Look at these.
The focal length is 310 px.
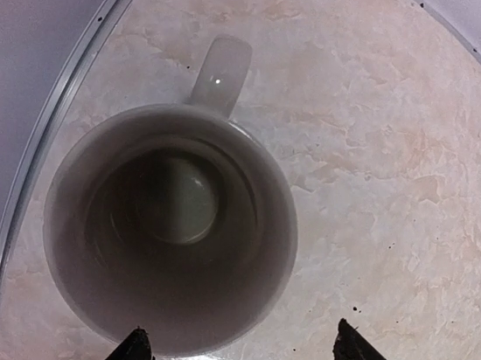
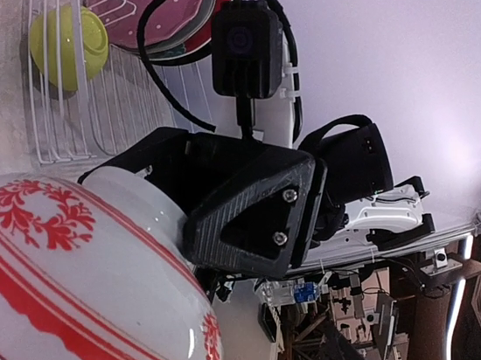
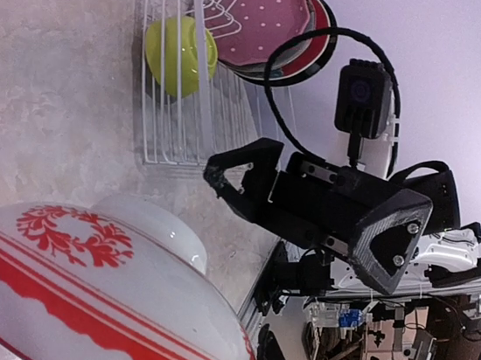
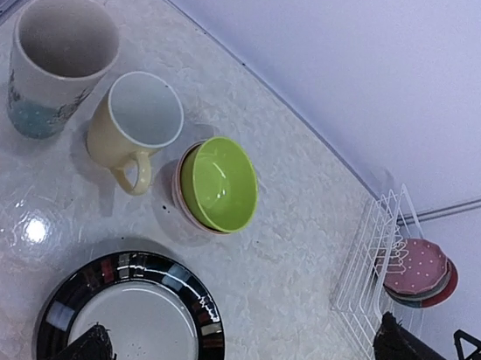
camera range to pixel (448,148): 67.1 centimeters
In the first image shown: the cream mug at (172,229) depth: 23.3 centimeters
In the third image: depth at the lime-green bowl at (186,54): 33.4 centimeters
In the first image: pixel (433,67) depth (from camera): 27.7 centimeters
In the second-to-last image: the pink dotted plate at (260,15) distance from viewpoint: 45.7 centimeters
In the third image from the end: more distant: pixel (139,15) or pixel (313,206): pixel (139,15)
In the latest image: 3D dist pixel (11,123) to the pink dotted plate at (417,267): 87.2 centimeters
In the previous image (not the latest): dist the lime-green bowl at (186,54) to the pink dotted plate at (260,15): 19.9 centimeters
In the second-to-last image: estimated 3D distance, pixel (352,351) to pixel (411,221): 400.2 centimeters
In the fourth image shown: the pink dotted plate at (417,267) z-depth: 69.2 centimeters
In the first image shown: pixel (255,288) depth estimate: 12.0 centimeters
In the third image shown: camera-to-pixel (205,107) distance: 28.2 centimeters
